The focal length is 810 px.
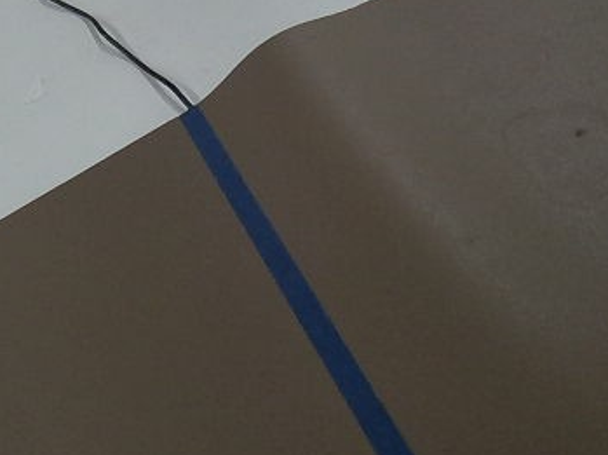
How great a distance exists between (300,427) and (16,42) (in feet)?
1.454

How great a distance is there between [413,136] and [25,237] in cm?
17.4

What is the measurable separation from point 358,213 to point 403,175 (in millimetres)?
24

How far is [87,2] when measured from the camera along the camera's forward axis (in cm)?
60.5

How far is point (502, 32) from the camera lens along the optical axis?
343mm

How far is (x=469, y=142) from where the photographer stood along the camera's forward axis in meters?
0.318

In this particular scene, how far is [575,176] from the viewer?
0.978 feet

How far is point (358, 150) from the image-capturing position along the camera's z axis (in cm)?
32.9

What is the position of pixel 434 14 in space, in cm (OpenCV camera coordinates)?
(5.7, -9.2, 35.9)

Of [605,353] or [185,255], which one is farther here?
[185,255]

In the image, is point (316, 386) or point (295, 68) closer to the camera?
point (316, 386)

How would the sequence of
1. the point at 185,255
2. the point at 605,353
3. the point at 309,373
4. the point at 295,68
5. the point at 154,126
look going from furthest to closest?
the point at 154,126, the point at 295,68, the point at 185,255, the point at 309,373, the point at 605,353

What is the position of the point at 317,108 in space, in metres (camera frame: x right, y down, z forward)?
(0.006, -0.050, 0.346)

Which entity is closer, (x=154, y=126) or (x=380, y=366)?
(x=380, y=366)

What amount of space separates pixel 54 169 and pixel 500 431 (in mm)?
359

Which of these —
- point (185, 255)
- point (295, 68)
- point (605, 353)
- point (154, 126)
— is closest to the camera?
point (605, 353)

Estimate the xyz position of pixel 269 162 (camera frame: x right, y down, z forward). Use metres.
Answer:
(-0.015, -0.027, 0.338)

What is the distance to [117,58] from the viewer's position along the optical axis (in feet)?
1.842

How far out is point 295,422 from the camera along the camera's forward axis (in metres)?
0.275

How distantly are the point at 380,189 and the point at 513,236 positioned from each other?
54 millimetres

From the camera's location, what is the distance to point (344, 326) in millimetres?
289

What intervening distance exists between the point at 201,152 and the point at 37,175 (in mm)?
214

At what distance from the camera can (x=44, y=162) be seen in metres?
0.525
